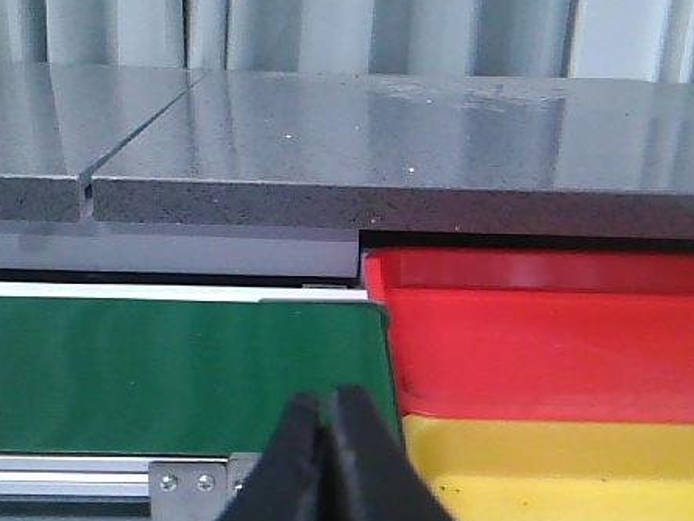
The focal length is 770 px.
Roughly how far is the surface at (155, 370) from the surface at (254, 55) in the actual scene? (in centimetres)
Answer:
93.8 cm
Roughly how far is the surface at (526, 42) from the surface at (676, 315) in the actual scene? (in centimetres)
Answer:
72.5 cm
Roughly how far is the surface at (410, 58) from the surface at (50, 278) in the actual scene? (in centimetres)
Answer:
78.3 cm
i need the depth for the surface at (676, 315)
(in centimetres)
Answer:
62.0 cm
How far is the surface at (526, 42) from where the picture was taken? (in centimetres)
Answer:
123.0 cm
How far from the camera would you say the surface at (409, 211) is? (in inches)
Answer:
24.4 in
